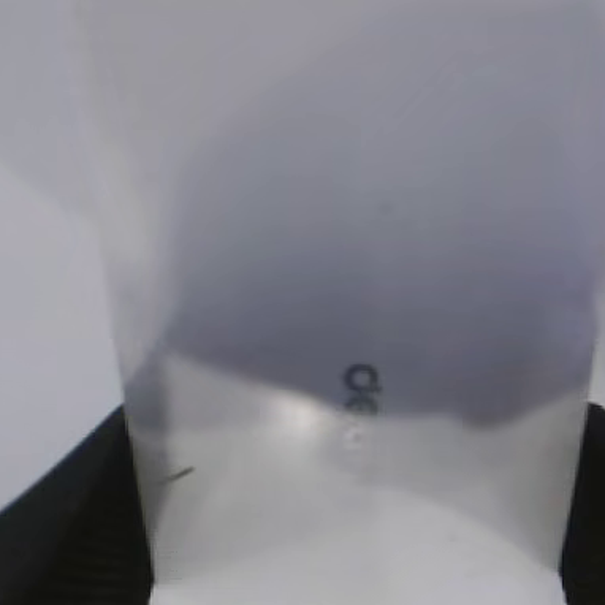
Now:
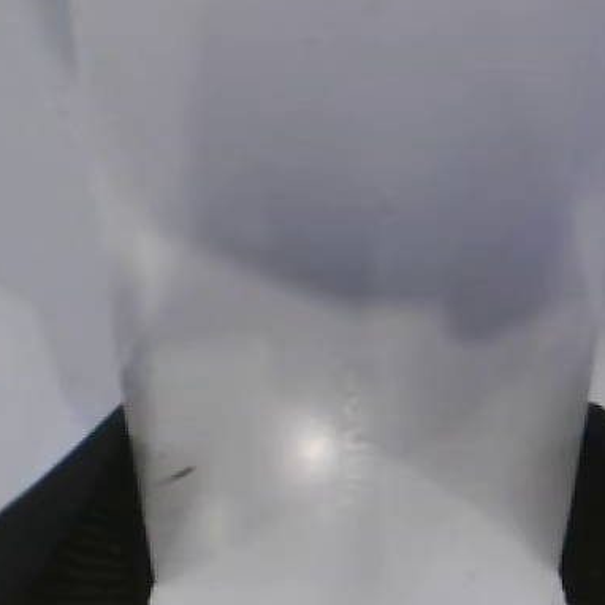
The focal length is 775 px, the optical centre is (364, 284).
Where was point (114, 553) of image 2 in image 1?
on the gripper
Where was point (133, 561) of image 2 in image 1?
on the gripper
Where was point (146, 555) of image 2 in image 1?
on the gripper
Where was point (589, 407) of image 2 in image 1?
on the gripper
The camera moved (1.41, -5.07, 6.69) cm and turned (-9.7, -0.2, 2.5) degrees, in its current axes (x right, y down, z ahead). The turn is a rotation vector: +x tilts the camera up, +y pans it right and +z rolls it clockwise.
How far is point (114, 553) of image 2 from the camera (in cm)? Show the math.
In image 1: it moves with the camera, so can't triangulate
Depth by eye ≈ 9.3 cm
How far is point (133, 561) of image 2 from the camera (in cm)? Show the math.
In image 1: it moves with the camera, so can't triangulate
Depth by eye ≈ 10.0 cm
